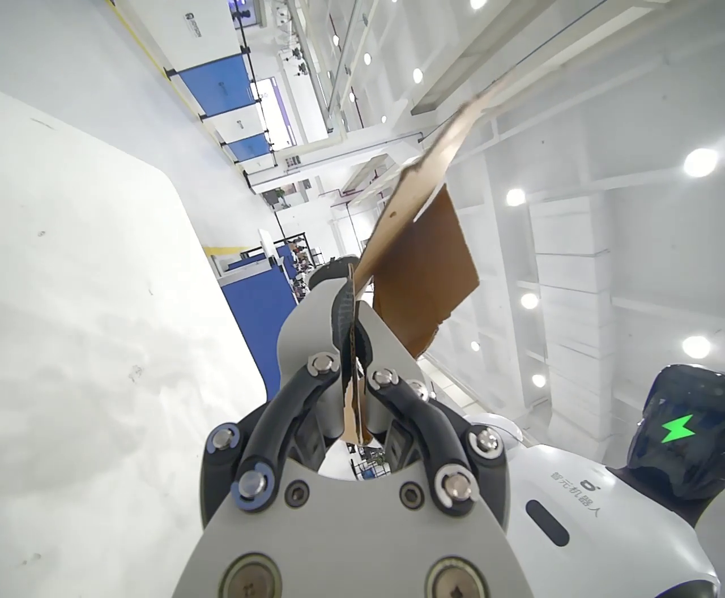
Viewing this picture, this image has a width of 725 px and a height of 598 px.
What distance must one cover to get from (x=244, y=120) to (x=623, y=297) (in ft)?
30.98

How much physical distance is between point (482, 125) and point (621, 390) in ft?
27.51

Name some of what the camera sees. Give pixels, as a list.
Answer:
- carton (421, 271)

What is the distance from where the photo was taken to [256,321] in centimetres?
123.7

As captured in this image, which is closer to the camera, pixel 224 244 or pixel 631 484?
pixel 631 484

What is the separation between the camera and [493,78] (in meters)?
6.26

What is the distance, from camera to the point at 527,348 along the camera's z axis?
8.78m

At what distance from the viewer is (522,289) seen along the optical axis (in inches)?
329.71

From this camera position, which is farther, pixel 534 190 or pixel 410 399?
pixel 534 190

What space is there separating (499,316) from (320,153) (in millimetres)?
7865

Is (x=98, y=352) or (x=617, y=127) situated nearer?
(x=98, y=352)

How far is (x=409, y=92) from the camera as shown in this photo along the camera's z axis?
7.84m

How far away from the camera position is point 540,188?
7546 millimetres

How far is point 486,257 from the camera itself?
9.04 meters

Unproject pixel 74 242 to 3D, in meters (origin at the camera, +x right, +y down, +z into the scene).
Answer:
(-0.299, -0.069, 0.271)

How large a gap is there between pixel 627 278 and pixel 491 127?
218.81 inches

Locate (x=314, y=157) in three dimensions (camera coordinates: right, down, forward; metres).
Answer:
(-1.132, -4.353, 7.830)

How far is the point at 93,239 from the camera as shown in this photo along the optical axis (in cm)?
30.2
